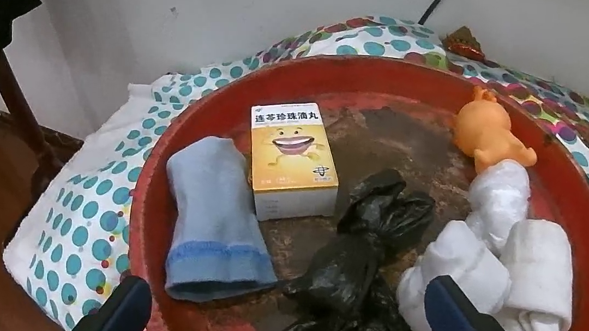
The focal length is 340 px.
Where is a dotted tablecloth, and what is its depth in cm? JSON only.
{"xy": [83, 217], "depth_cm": 34.3}
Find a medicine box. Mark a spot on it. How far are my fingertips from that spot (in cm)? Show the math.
Where the fingertips would meet: pixel (287, 270), depth ≈ 13.1 cm
Medicine box: pixel (293, 162), depth ≈ 20.7 cm
Ahead = object depth − fingertip depth = 20.7 − 13.1 = 7.6 cm
Right of the fingertips ≈ 0.3 cm
Down from the fingertips ≈ -4.7 cm
Straight-line distance = √(ahead² + right² + down²) = √(7.6² + 0.3² + (-4.7)²) = 8.9 cm
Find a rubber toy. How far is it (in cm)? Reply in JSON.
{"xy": [492, 140], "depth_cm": 20.8}
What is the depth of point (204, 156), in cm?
18.9
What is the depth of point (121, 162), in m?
0.400
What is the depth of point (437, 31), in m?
0.412
